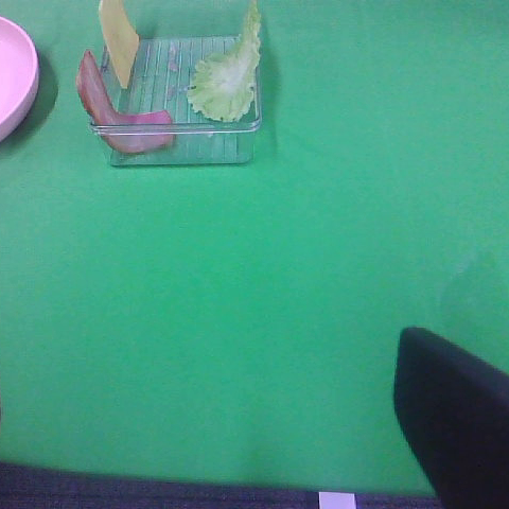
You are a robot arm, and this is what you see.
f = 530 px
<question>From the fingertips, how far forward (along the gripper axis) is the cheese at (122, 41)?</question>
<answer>I'd say 42.7 centimetres.</answer>
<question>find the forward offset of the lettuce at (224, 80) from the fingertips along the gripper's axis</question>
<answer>Approximately 40.8 centimetres.</answer>
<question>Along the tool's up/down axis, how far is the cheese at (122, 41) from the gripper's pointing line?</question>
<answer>Should be 6.4 centimetres up.</answer>
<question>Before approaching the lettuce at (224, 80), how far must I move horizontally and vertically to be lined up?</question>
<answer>I'd say 4.2 centimetres right and 3.1 centimetres up.</answer>
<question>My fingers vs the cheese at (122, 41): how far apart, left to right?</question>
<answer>Best guess: 5.2 centimetres left.</answer>
